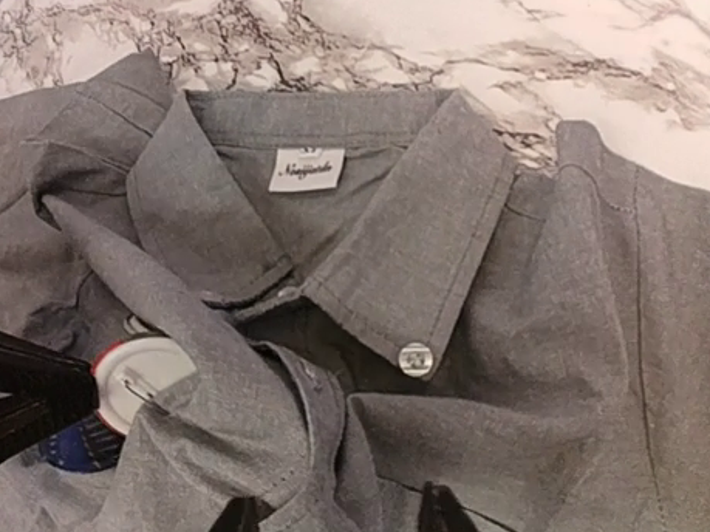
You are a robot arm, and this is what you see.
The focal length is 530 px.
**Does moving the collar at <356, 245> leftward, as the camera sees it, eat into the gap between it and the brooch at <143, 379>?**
yes

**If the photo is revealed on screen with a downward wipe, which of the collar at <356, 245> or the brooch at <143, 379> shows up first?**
the collar

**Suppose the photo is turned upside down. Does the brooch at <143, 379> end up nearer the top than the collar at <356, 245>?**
yes

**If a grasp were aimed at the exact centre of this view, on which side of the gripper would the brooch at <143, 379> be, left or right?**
left

